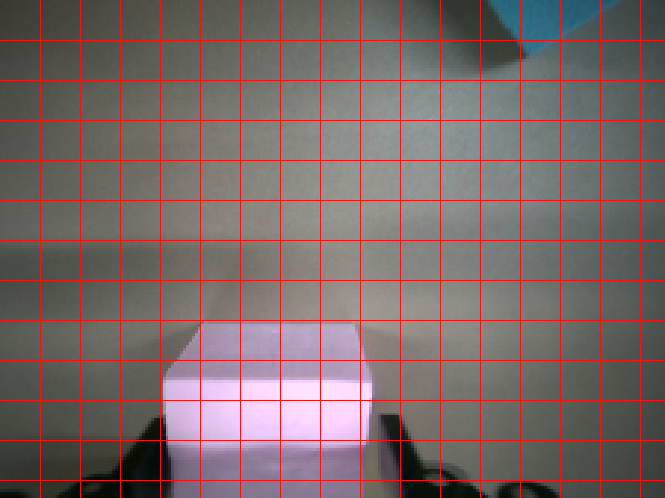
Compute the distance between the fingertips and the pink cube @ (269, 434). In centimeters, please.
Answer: 5 cm.
